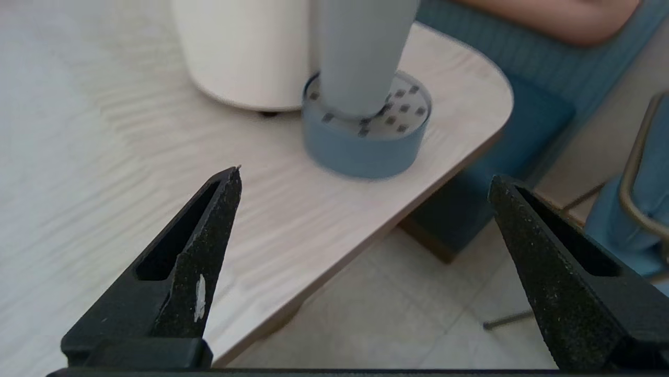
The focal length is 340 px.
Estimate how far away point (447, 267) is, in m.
1.066
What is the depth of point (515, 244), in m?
0.108
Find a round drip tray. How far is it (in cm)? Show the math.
Location: (366, 147)
Edge pixels: (303, 127), (426, 123)
Apparent size = √((426 - 303)² + (127 - 123)²) = 123 px
Actual size ≈ 11.1 cm
Depth = focal length · actual size / apparent size = 340 · 11.1 / 123 = 30.7 cm
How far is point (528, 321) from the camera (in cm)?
96.9
